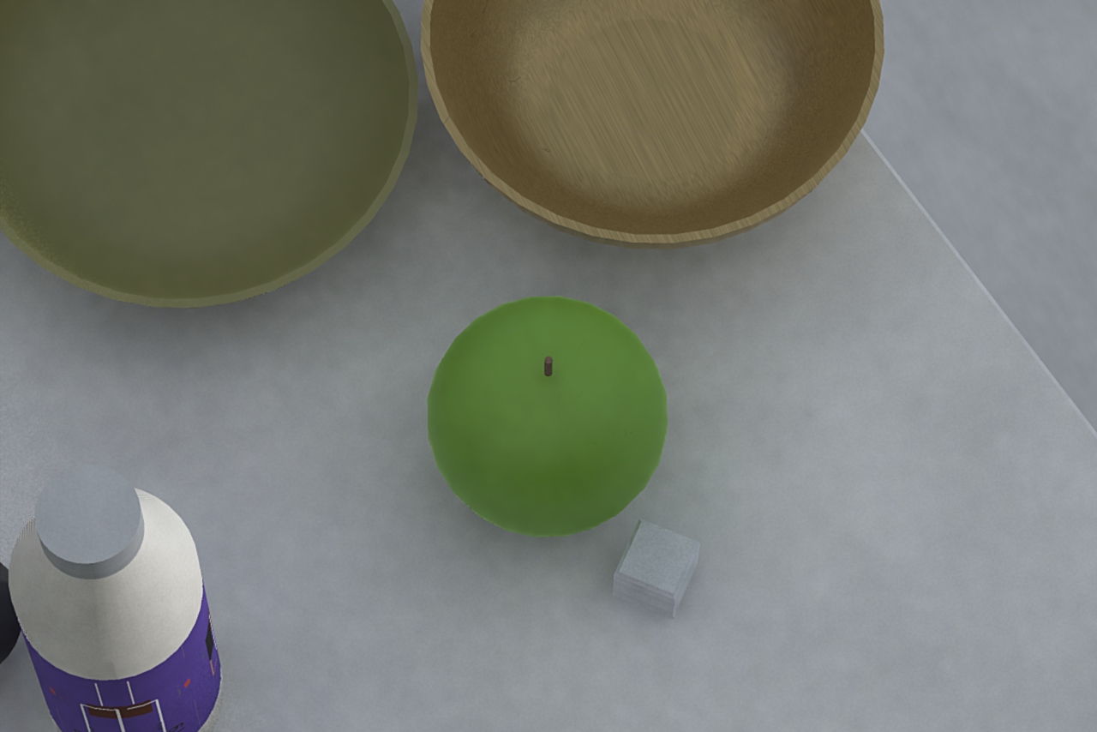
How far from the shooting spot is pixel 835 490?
129.1 centimetres

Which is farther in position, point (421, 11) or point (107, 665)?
point (421, 11)

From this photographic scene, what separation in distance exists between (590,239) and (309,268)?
9.1 centimetres

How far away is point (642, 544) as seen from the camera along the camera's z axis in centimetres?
126.0

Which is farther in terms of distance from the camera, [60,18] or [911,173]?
[911,173]

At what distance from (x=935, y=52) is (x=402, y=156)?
1.908 ft

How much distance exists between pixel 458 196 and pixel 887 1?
560mm

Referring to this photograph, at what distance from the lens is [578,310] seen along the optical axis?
124.7 cm

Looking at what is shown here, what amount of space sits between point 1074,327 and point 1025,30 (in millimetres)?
193

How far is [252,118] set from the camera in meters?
1.34

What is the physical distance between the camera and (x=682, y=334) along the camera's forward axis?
131.2cm

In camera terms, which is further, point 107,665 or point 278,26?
point 278,26

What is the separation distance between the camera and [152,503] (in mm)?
1159

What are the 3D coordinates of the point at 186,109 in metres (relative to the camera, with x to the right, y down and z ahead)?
(-0.123, -0.087, 1.339)

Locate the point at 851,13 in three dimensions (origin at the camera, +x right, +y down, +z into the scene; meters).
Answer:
(0.101, -0.118, 1.319)

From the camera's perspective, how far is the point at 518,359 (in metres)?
1.23

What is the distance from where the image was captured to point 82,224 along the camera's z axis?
131.8 cm
